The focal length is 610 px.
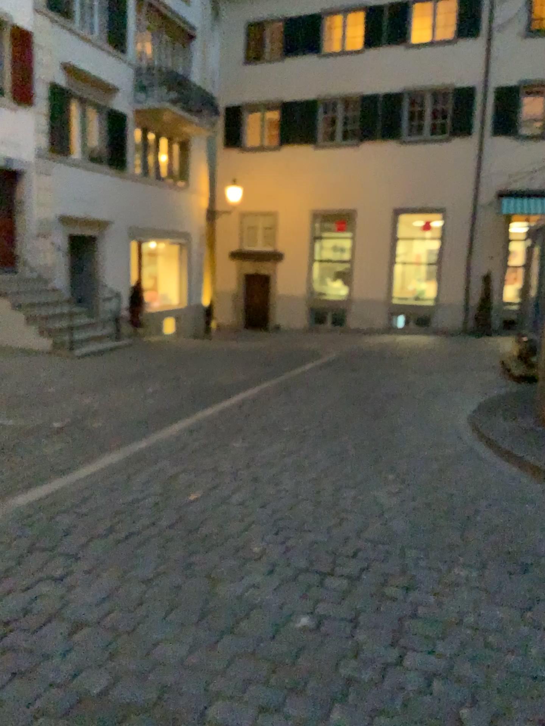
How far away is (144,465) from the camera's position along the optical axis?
4465 mm

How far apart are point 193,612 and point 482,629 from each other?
3.85 ft

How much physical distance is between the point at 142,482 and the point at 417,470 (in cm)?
199

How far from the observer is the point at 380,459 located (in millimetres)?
4773

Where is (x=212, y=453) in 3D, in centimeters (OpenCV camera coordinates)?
(-46, 78, 483)

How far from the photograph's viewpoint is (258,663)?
7.17 feet

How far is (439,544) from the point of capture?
10.7 feet

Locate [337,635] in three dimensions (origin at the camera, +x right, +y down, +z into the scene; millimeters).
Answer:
(258, 1091, 2385)

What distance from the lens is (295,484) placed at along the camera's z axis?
13.6 feet

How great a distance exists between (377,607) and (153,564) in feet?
3.49

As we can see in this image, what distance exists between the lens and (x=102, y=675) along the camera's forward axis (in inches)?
82.7

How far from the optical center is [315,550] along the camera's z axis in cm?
314

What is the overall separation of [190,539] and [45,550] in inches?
28.2

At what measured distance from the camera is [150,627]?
7.86ft

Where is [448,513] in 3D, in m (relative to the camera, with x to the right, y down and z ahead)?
(1.07, 0.96, 3.72)

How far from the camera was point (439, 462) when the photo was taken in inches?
187

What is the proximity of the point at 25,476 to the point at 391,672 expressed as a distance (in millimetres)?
2833
